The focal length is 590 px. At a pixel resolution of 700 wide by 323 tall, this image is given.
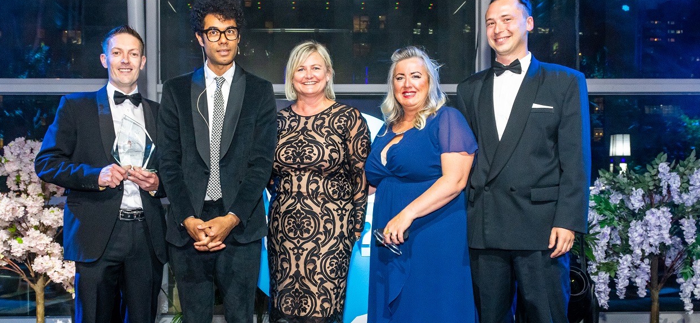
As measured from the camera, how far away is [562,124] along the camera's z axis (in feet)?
8.11

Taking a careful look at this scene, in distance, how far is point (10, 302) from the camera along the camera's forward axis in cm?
449

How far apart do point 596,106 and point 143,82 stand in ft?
11.3

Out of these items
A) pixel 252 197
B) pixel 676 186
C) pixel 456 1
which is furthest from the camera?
pixel 456 1

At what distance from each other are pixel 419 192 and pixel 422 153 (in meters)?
0.17

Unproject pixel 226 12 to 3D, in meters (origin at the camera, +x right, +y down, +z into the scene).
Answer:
(-0.53, -0.64, 2.53)

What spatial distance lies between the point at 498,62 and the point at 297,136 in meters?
0.96

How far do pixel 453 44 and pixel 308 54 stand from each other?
6.67 feet

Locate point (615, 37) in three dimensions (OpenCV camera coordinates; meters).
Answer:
(2.10, -0.98, 4.66)

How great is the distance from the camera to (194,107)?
2.51 meters

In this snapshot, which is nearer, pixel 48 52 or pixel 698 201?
pixel 698 201

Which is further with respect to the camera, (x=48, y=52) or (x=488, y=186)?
(x=48, y=52)

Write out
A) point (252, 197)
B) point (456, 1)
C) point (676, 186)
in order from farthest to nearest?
point (456, 1), point (676, 186), point (252, 197)

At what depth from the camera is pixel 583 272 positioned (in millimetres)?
3286

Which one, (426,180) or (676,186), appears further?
(676,186)

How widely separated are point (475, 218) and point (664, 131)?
2946mm

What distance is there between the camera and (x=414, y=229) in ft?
8.20

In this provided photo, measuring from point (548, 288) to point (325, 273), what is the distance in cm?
95

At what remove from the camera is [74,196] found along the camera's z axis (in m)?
2.65

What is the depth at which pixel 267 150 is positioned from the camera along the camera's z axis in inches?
98.9

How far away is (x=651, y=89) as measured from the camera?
14.7 ft

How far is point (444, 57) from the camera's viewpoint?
4.47 metres

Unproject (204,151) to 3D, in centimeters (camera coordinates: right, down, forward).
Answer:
(-61, -4, 246)
